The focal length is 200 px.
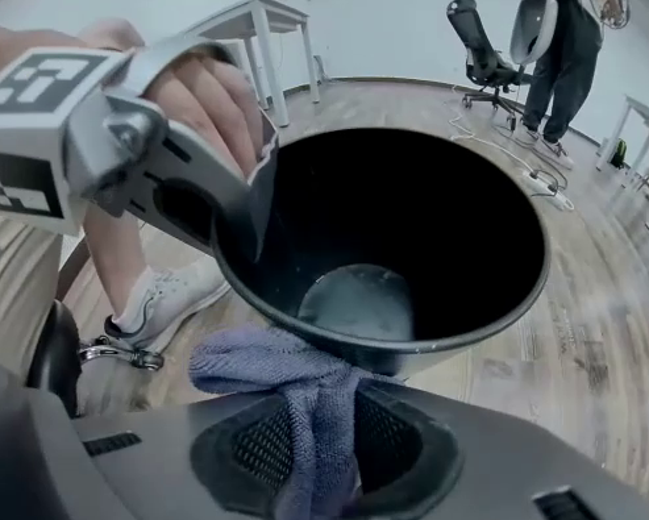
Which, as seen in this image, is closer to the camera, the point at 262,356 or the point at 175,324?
the point at 262,356

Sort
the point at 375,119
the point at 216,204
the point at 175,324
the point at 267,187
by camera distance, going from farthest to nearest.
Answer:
the point at 375,119
the point at 175,324
the point at 267,187
the point at 216,204

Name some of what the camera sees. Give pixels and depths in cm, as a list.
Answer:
- bin [398, 252]: 24.1 cm
- blue-grey cloth [304, 435]: 7.2 cm

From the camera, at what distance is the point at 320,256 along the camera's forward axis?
246mm

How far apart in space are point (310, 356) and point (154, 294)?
0.341m

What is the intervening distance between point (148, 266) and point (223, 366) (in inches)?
13.78

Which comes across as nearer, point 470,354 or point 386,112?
point 470,354

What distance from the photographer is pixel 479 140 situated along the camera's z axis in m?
0.830

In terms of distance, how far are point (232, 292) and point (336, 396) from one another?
1.222 ft

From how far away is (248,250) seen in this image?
14.4cm

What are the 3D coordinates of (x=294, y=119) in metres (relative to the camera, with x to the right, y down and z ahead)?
(-0.211, -0.987, 1.253)

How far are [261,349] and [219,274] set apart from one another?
1.150ft

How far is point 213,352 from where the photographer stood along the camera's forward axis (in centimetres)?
7.8

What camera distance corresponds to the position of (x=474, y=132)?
912 millimetres

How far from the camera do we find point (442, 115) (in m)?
1.138

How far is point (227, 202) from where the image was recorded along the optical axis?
10.8 cm

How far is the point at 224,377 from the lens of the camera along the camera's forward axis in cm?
7.2

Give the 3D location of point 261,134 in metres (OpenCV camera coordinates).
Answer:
(-0.044, -0.089, 0.128)
